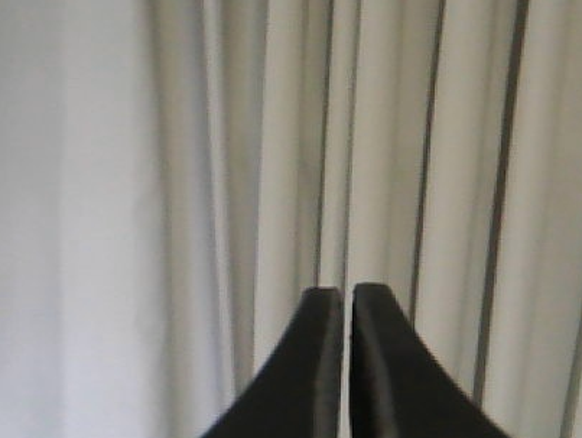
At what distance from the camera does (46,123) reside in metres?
0.98

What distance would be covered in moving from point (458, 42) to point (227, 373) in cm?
61.1

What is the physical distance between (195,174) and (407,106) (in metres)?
0.32

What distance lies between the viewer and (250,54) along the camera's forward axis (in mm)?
1010

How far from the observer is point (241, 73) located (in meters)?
1.01

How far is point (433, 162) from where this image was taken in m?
0.98

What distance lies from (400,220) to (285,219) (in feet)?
0.56

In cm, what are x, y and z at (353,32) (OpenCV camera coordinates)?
(8.3, -25.0, 93.7)

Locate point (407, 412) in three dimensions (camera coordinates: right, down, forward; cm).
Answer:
(1.3, 2.1, 8.0)

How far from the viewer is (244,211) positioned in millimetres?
1077

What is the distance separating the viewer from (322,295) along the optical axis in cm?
11.3

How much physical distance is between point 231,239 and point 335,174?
189mm

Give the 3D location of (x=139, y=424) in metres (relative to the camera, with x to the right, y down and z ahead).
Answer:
(-0.211, 0.288, 1.062)

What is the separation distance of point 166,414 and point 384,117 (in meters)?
0.53

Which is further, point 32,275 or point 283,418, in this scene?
point 32,275

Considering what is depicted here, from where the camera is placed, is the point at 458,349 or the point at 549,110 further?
the point at 458,349

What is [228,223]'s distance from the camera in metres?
1.06

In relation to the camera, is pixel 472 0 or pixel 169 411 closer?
pixel 472 0

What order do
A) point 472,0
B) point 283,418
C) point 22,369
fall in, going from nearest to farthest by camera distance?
point 283,418, point 472,0, point 22,369

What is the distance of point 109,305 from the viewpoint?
103.2cm

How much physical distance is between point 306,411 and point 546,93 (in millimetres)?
928

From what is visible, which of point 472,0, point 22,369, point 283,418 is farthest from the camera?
point 22,369

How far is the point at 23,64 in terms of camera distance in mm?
953
